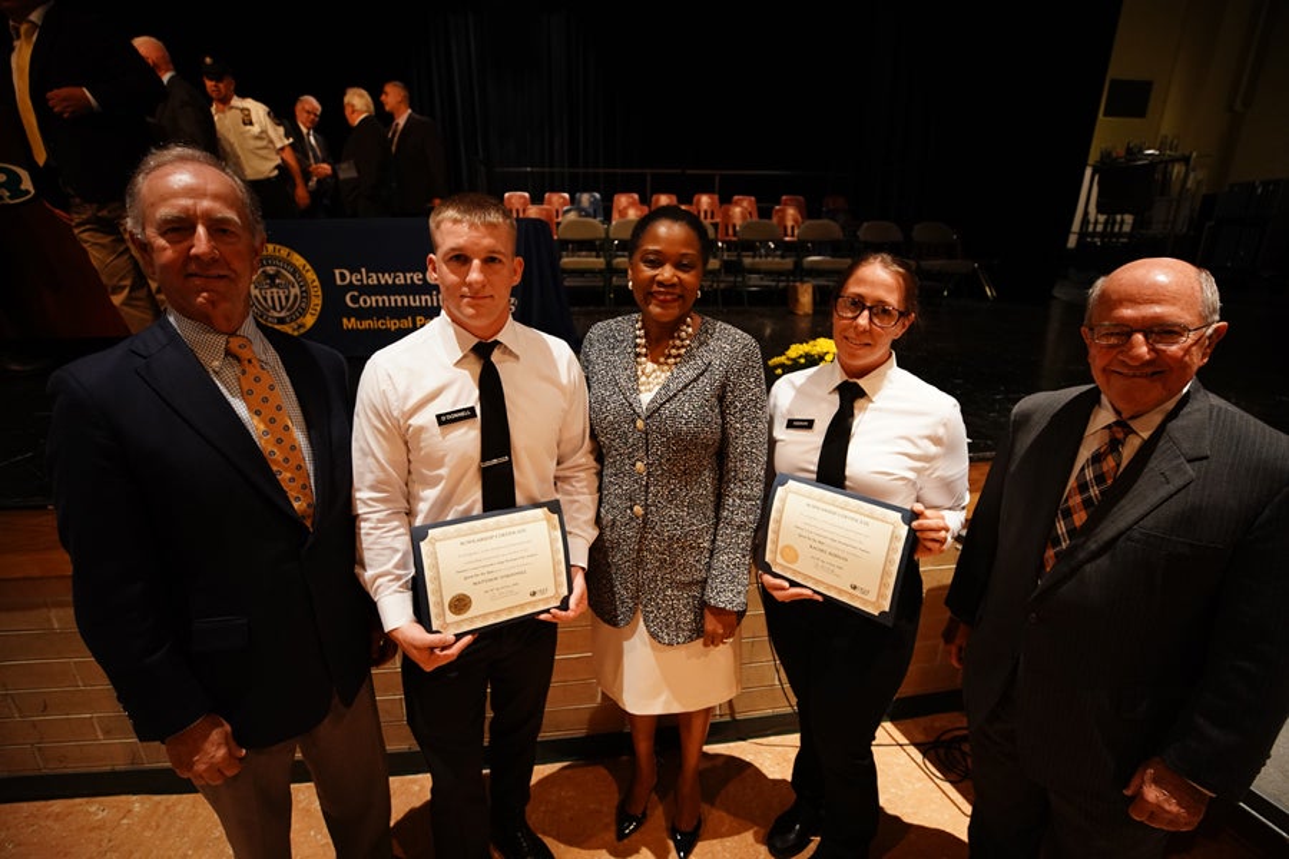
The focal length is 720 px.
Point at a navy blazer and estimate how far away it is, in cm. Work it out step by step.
Location: (208, 541)
Edges: (131, 340), (281, 739)
Size in pixels = √((281 − 131)² + (739 − 340)²) = 426 px
Actual size ≈ 62.2 cm
Depth = focal length × actual size ÷ size in pixels = 720 × 62.2 ÷ 426 = 105.1 cm
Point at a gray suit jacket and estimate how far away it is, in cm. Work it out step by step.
Location: (676, 477)
Edges: (668, 643), (705, 319)
Size in pixels = √((705 − 668)² + (643 − 319)²) = 326 px
Actual size ≈ 61.2 cm
Depth = focal length × actual size ÷ size in pixels = 720 × 61.2 ÷ 326 = 135.2 cm
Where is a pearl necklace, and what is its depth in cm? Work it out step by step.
Location: (668, 361)
Edges: (639, 388), (688, 317)
Size in pixels = √((688 − 639)² + (388 − 317)²) = 86 px
Actual size ≈ 16.2 cm
Depth = focal length × actual size ÷ size in pixels = 720 × 16.2 ÷ 86 = 135.6 cm
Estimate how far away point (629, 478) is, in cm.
133.0
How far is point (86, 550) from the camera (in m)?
0.979
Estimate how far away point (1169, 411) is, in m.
1.047
